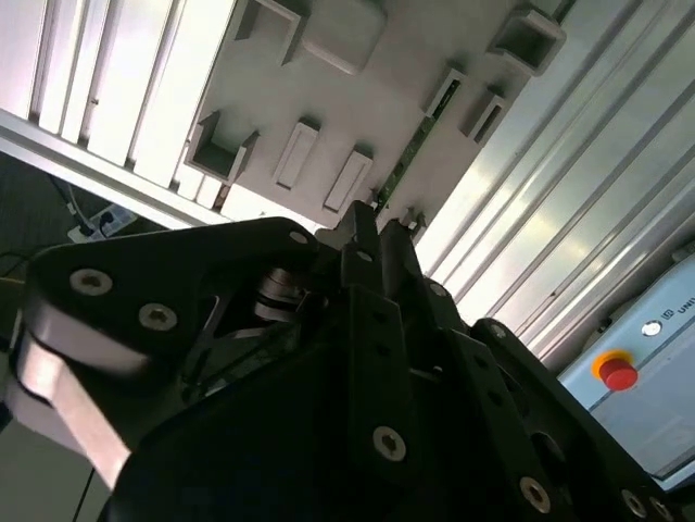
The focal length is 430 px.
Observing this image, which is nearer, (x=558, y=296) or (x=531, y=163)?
(x=531, y=163)

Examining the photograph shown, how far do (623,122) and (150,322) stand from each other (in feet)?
1.24

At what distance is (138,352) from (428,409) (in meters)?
0.05

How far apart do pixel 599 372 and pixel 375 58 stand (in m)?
0.34

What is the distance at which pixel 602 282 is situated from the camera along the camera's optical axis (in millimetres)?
402

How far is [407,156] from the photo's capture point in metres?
0.33

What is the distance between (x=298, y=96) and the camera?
322 millimetres

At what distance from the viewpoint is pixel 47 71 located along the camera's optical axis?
12.83 inches

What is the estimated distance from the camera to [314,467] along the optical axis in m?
0.06

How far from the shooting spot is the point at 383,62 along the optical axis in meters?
0.31

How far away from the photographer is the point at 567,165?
350 mm

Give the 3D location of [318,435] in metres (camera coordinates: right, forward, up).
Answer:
(-0.004, 0.068, -0.028)

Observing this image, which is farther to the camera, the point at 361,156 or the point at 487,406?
the point at 361,156

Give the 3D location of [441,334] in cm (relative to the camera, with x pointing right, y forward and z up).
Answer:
(2.3, 10.3, -1.8)

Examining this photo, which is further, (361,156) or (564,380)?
(564,380)

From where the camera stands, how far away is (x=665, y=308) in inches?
14.59

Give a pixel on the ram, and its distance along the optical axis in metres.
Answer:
[418, 136], 0.323 metres
